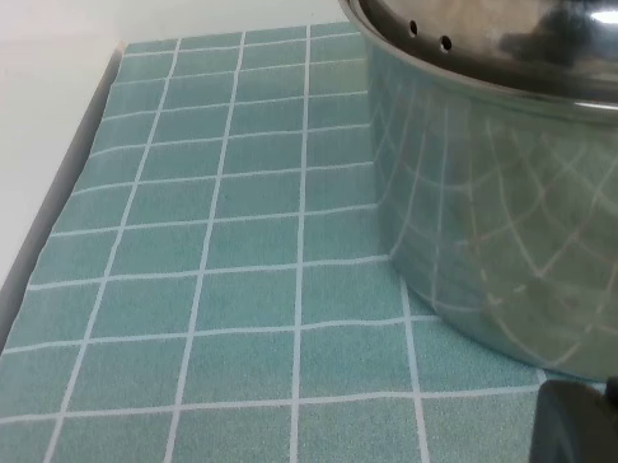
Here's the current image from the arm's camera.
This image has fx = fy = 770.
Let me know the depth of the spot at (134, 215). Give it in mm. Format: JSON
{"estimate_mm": 448}
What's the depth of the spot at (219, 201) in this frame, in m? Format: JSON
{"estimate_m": 0.449}
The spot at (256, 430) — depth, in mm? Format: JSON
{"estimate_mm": 317}
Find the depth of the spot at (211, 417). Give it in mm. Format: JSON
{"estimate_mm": 325}
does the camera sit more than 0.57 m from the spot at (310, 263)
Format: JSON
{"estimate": false}
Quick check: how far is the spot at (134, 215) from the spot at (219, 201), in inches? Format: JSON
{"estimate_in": 2.0}
